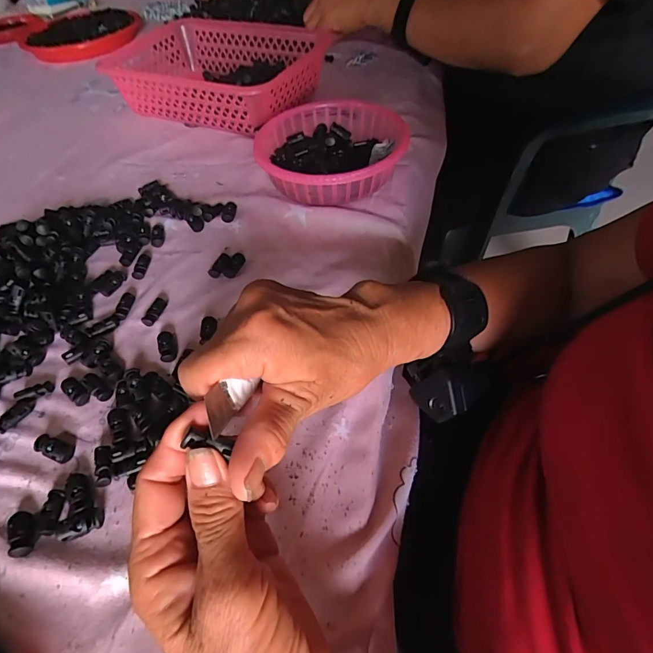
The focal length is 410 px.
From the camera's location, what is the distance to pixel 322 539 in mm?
249

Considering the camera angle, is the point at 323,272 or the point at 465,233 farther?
the point at 465,233

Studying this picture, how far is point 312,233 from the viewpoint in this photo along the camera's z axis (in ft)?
1.413

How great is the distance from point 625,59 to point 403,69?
289 millimetres

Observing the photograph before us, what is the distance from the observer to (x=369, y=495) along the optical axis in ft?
0.881

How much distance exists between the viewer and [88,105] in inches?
25.39

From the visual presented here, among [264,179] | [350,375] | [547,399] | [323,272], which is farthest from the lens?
[264,179]

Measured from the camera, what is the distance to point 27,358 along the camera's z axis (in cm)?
33.2

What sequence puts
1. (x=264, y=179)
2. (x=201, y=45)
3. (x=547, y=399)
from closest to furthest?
(x=547, y=399), (x=264, y=179), (x=201, y=45)

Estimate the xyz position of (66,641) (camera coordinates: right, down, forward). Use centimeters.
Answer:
(-14.9, 18.0, 21.7)

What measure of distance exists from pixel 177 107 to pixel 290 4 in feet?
1.249

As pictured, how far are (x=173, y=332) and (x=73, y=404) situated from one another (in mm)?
98

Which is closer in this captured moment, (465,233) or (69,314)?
(69,314)

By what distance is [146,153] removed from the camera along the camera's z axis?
53.9cm

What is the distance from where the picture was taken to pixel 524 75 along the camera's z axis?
549 millimetres

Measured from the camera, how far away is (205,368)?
18.9cm

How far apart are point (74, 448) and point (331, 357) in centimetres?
21.7

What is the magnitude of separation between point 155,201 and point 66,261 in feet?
0.413

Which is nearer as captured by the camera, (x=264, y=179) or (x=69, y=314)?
(x=69, y=314)

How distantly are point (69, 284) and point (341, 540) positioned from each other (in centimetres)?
34.1

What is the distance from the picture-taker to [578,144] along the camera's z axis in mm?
605

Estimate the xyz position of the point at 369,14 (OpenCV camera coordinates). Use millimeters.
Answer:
(59, -449, 602)

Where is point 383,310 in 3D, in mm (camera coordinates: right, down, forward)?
(33, -9, 245)
